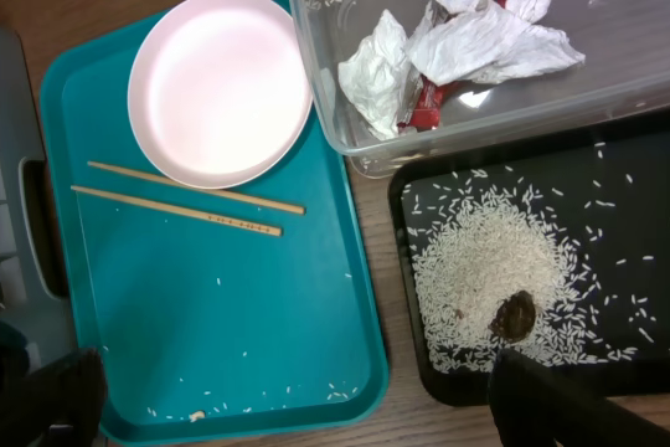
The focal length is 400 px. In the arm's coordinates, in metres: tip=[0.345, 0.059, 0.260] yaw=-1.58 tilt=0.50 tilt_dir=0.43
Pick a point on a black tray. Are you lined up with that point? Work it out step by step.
Black tray: at (648, 149)
Where the gripper would land: (365, 270)
Error right in the picture ~ 0.210 m
Error up in the picture ~ 0.095 m
Picture right, in the arm's axes = (cos(yaw), sin(yaw)) = (cos(-1.58), sin(-1.58)) = (-0.009, -1.000)
Picture up, in the arm's axes = (-sin(yaw), cos(yaw)) = (1.000, -0.009)
Move = error right * picture right + error up * picture up = 0.210 * (-0.009, -1.000) + 0.095 * (1.000, -0.009) = (0.093, -0.211) m
Target = tip + move = (0.345, 0.059) + (0.093, -0.211) = (0.438, -0.152) m
Length of the move = sqrt(0.093**2 + (-0.211)**2) = 0.231 m
Lined up (within 0.02 m)? 0.231 >= 0.02, so no
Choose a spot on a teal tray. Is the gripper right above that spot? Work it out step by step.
Teal tray: at (226, 316)
Where the gripper would land: (365, 270)
Error right in the picture ~ -0.133 m
Error up in the picture ~ -0.048 m
Picture right, in the arm's axes = (cos(yaw), sin(yaw)) = (cos(-1.58), sin(-1.58)) = (-0.009, -1.000)
Picture up, in the arm's axes = (-sin(yaw), cos(yaw)) = (1.000, -0.009)
Move = error right * picture right + error up * picture up = -0.133 * (-0.009, -1.000) + (-0.048) * (1.000, -0.009) = (-0.047, 0.133) m
Target = tip + move = (0.345, 0.059) + (-0.047, 0.133) = (0.298, 0.192) m
Length of the move = sqrt((-0.047)**2 + 0.133**2) = 0.141 m
Lined up (within 0.02 m)? 0.141 >= 0.02, so no
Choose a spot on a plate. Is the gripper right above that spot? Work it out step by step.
Plate: at (220, 99)
Where the gripper would land: (365, 270)
Error right in the picture ~ -0.140 m
Error up in the picture ~ 0.161 m
Picture right, in the arm's axes = (cos(yaw), sin(yaw)) = (cos(-1.58), sin(-1.58)) = (-0.009, -1.000)
Picture up, in the arm's axes = (-sin(yaw), cos(yaw)) = (1.000, -0.009)
Move = error right * picture right + error up * picture up = -0.140 * (-0.009, -1.000) + 0.161 * (1.000, -0.009) = (0.162, 0.139) m
Target = tip + move = (0.345, 0.059) + (0.162, 0.139) = (0.507, 0.198) m
Length of the move = sqrt(0.162**2 + 0.139**2) = 0.213 m
Lined up (within 0.02 m)? 0.213 >= 0.02, so no
